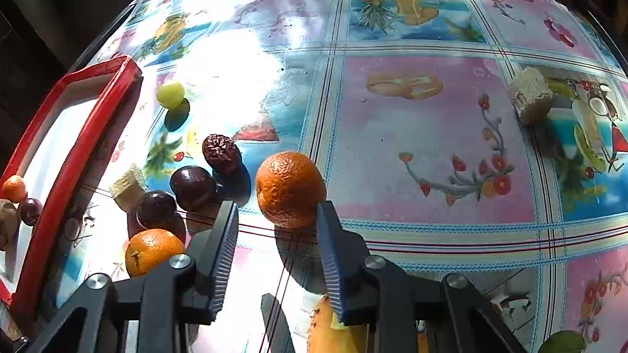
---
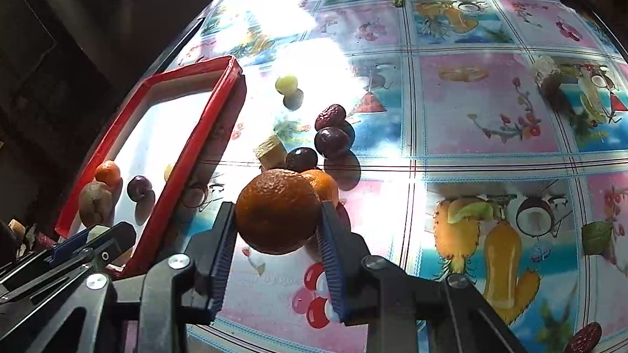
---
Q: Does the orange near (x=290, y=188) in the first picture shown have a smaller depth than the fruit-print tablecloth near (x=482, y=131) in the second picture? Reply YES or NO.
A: YES
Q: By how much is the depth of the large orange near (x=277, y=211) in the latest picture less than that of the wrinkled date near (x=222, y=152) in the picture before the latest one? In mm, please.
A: 60 mm
